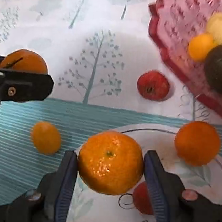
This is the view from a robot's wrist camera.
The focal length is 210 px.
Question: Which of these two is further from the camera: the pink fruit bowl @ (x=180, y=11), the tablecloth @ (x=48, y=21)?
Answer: the tablecloth

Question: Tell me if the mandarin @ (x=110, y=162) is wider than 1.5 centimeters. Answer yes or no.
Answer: yes

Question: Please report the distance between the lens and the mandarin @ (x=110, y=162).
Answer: roughly 10.5 centimeters

